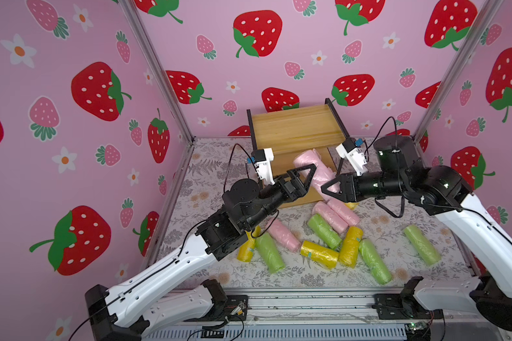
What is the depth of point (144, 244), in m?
0.899
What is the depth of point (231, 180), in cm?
107.0
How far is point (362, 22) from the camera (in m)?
0.852
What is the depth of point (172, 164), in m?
1.176
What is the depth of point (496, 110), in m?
0.786
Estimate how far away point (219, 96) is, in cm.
108.6
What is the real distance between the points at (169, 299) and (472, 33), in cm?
125.1
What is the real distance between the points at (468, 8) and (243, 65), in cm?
81.6
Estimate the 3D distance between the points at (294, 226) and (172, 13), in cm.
88.2
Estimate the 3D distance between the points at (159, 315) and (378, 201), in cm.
53.0
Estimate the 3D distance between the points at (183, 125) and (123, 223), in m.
0.545
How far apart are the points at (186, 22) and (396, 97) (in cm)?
91.4
